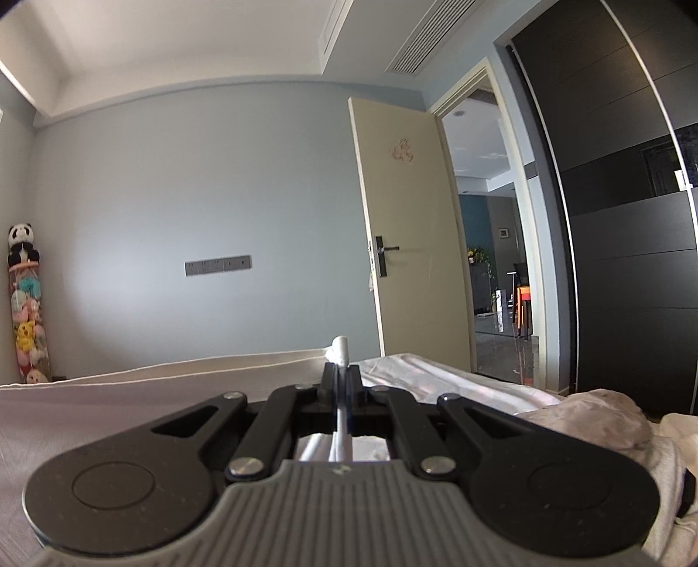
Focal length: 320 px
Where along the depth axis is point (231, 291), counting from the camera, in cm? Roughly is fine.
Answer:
198
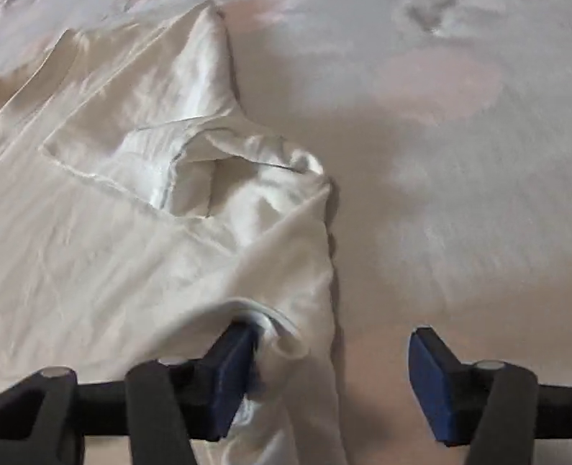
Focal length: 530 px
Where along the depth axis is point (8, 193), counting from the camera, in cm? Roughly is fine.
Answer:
33
